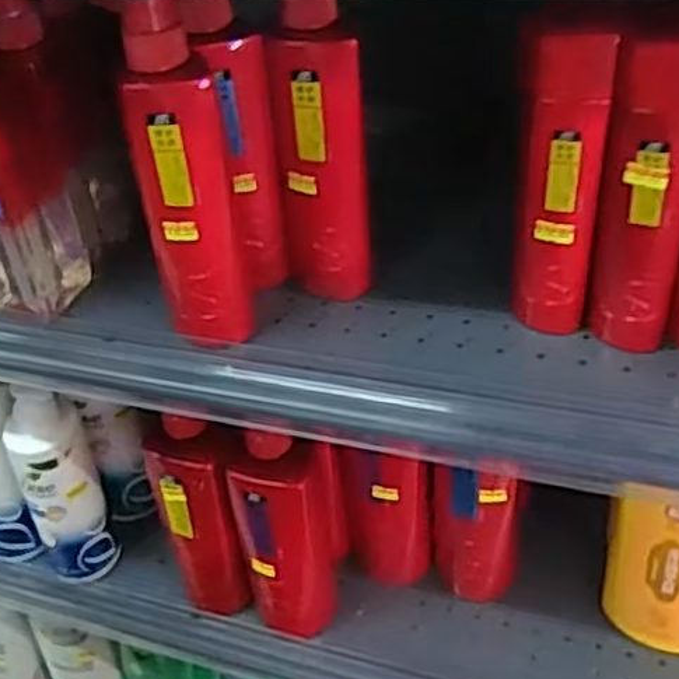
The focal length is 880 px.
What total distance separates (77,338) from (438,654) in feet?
1.39

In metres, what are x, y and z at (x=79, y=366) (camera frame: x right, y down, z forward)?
(-0.210, 0.019, 0.701)

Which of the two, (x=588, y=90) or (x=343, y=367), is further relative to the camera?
(x=343, y=367)

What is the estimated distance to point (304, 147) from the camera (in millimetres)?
540

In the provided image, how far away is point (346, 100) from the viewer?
520 millimetres

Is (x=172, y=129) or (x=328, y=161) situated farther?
(x=328, y=161)

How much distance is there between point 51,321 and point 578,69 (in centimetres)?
38.8

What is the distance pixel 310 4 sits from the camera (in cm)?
50.0

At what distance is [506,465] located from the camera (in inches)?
28.03

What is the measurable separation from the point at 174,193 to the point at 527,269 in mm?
223

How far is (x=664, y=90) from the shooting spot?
0.47 meters

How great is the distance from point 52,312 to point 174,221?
145 mm

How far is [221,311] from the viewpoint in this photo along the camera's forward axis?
1.879 feet

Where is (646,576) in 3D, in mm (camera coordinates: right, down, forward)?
(233, 177, 712)

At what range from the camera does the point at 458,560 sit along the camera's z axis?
791 mm

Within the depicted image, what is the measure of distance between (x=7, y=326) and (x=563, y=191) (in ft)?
1.36

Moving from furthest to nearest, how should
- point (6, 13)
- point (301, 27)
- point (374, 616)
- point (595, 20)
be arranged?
point (374, 616) > point (6, 13) > point (301, 27) > point (595, 20)

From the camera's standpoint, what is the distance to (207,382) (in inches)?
25.42

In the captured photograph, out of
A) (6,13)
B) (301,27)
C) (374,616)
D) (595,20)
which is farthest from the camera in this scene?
(374,616)

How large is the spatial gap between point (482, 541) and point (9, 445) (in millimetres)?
413

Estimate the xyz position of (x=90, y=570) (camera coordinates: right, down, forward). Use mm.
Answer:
(-239, 216, 850)

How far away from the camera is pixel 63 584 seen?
0.88 meters
